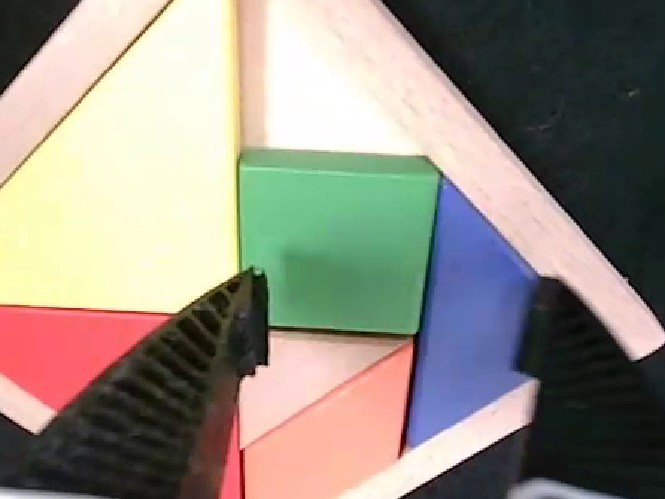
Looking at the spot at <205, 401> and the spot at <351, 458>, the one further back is the spot at <351, 458>.
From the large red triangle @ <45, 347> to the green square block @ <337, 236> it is seventy millimetres.
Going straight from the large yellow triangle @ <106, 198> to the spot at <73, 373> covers forty-four millimetres.
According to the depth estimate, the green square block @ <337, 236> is one hundred thirty-one millimetres from the camera.
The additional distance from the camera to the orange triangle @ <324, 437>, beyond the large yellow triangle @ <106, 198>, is twenty-seven millimetres.
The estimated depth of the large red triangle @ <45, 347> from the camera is one hundred forty-eight millimetres.
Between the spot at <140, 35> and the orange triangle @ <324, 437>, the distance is ninety-six millimetres.
